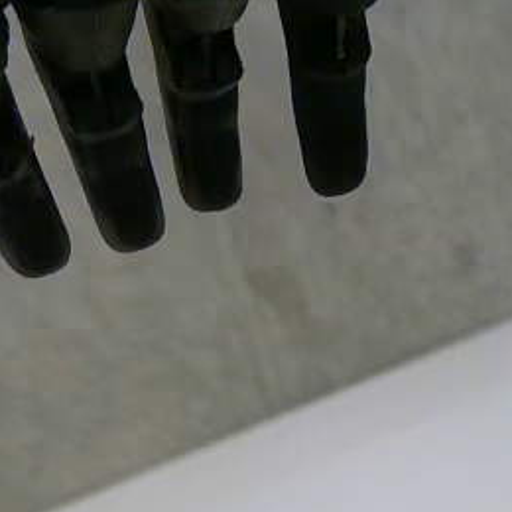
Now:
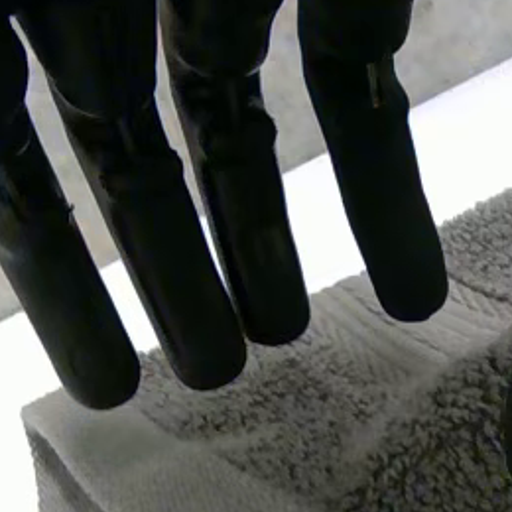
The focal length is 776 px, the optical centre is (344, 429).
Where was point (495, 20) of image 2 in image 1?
out of view
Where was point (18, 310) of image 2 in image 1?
[84, 495]
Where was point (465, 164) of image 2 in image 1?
[490, 428]
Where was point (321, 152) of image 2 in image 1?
[368, 378]
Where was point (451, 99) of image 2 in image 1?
[487, 344]
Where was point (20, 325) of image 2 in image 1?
out of view
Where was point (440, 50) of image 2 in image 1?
[481, 297]
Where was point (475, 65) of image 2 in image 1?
out of view
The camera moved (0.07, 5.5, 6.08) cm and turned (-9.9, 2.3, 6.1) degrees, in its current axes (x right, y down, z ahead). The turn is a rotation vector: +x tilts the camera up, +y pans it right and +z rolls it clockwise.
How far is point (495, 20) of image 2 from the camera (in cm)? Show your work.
Same point in image 1: out of view, so can't triangulate
Estimated depth ≈ 63.9 cm
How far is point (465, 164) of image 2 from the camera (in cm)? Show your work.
Same point in image 1: (490, 428)
Lens distortion: small
Without the rotation = (490, 428) rotated by (9.9, -2.3, -6.1) degrees = (452, 279)
Shift in y = 279 - 164 = 115 px
Pixels from centre = 279 - 429 = -150 px
Depth = (focal length * move down - pixels from centre * move ahead) / shift = (776 * 5.5 - (-150) * 6.08) / 115 = (4268 - (-912)) / 115 = 5180 / 115 = 45.0 cm
